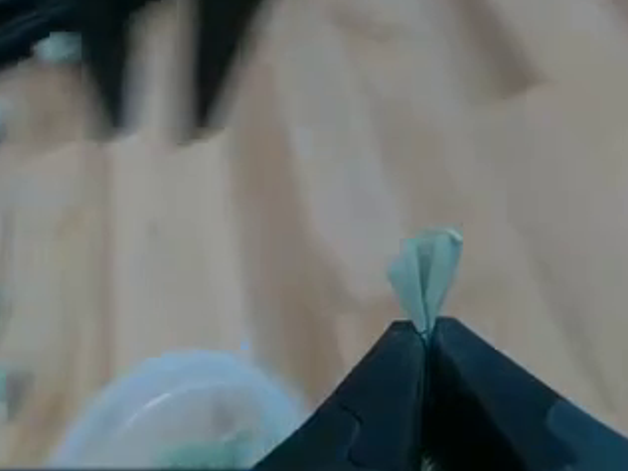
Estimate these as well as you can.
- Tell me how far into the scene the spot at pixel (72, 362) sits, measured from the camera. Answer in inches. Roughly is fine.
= 13
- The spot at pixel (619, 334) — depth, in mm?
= 236
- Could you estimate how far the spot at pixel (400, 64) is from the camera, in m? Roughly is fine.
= 0.35
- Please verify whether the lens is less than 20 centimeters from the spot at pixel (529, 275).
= no
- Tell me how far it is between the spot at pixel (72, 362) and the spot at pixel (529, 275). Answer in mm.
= 223
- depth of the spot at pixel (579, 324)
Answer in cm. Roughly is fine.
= 24
